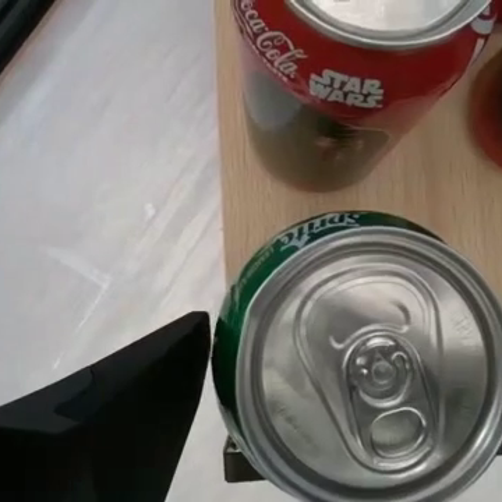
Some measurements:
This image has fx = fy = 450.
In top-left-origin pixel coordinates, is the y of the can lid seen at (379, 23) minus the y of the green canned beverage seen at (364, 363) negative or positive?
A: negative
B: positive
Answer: A
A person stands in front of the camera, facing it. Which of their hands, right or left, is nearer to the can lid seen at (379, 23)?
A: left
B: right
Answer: A
